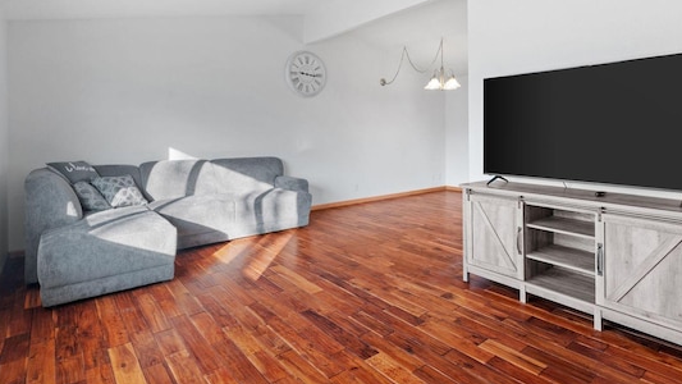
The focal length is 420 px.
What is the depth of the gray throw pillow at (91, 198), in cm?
395.3
